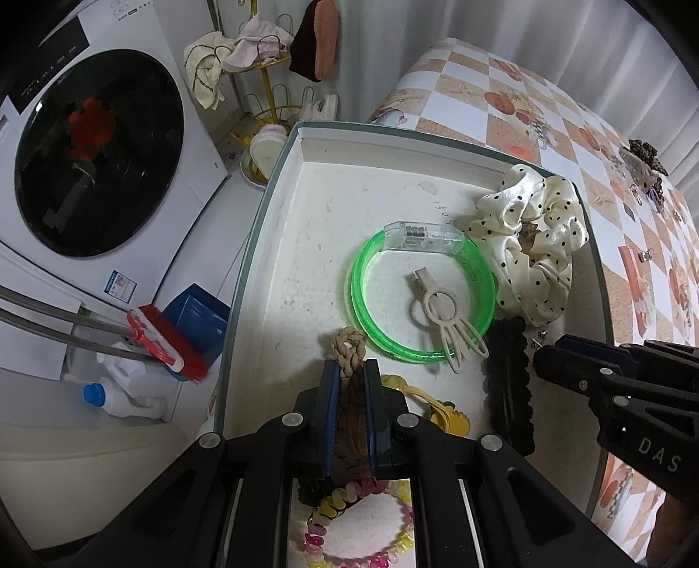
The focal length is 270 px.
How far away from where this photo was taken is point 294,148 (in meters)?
0.146

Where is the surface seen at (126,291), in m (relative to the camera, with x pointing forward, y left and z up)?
(0.565, 0.642, 0.020)

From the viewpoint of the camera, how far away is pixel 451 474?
55 millimetres

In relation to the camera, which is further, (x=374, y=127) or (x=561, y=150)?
(x=561, y=150)

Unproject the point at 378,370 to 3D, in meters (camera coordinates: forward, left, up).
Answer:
(0.109, -0.011, -0.030)

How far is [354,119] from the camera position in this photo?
778 millimetres

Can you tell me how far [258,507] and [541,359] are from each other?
0.479 ft

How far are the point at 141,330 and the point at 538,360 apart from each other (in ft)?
2.334

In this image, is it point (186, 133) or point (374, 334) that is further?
point (186, 133)

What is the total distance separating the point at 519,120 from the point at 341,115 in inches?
29.44

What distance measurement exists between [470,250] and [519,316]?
0.154 ft

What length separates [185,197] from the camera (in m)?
0.681

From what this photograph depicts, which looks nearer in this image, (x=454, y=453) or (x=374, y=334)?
(x=454, y=453)

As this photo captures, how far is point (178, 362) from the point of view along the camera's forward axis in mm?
505

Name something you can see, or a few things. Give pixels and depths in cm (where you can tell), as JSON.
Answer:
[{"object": "bead bracelet", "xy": [363, 542]}, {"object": "brown braided band", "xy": [348, 350]}, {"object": "green bangle", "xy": [363, 306]}, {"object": "black scrunchie", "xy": [509, 385], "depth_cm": 12.3}, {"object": "washing machine", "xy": [88, 153]}, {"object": "beige hair clip", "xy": [437, 306], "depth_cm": 13.3}]

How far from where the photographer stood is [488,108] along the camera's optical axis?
21.5cm

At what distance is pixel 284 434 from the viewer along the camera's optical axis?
0.071 meters

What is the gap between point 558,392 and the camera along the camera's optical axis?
0.128 m
